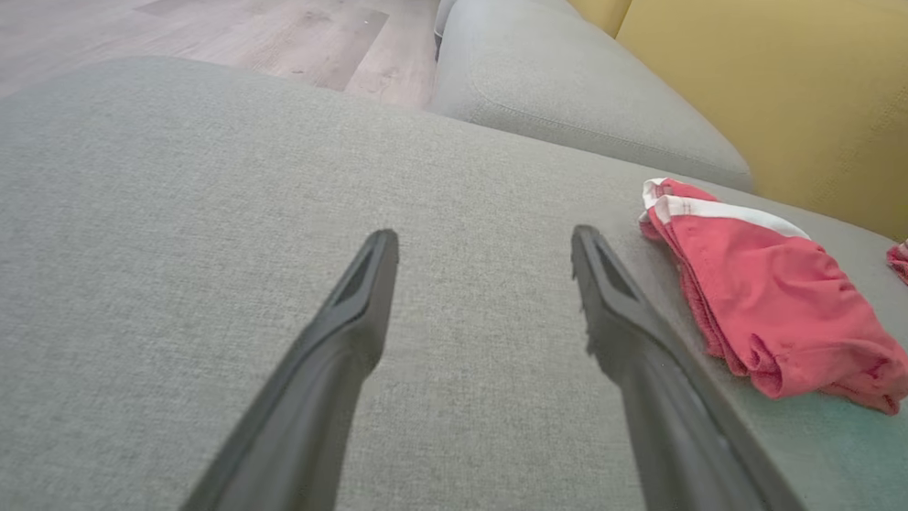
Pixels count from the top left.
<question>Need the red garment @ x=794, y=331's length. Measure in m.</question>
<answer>Somewhere around 0.20 meters.</answer>
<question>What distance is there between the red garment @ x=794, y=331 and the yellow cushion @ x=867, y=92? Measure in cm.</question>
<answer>~65 centimeters</answer>
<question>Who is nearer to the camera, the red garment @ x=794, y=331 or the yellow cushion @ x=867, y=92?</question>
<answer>It's the red garment.</answer>
